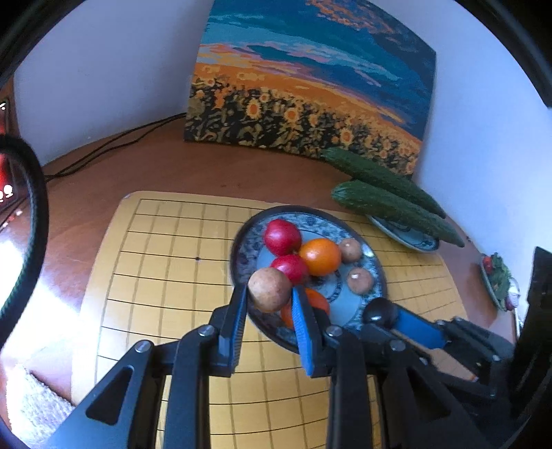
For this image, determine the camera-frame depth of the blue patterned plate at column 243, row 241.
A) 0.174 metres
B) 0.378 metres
A
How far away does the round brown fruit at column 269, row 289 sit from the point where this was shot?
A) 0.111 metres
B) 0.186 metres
A
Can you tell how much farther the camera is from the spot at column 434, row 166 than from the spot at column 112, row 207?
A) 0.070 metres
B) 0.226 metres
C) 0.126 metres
B
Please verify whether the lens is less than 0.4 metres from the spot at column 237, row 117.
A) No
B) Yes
B
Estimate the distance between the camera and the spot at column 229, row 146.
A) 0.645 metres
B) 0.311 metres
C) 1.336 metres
B
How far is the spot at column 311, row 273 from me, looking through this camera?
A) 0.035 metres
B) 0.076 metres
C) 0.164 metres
C
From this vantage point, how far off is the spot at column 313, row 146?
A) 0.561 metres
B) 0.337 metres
B
